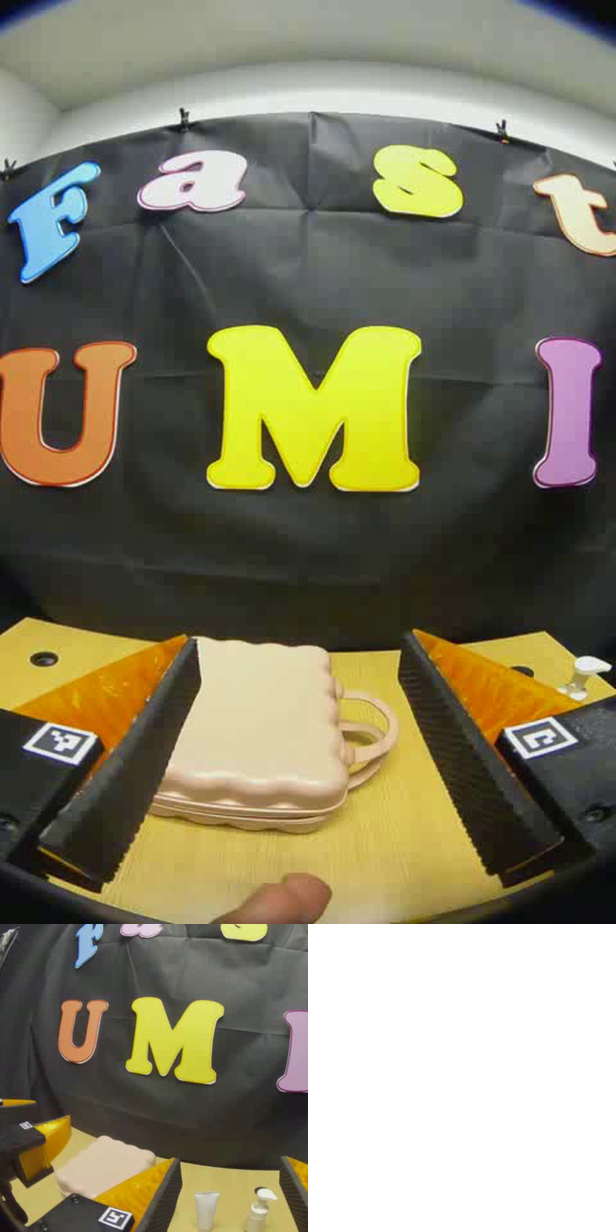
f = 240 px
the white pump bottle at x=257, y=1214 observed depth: 400 mm
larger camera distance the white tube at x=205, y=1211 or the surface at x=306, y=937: the surface at x=306, y=937
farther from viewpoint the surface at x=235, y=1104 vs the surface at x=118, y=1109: the surface at x=118, y=1109
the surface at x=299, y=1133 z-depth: 734 mm
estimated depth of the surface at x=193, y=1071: 842 mm
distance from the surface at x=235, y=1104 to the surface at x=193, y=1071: 204 mm
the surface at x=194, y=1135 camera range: 876 mm
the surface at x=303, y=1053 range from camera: 692 mm
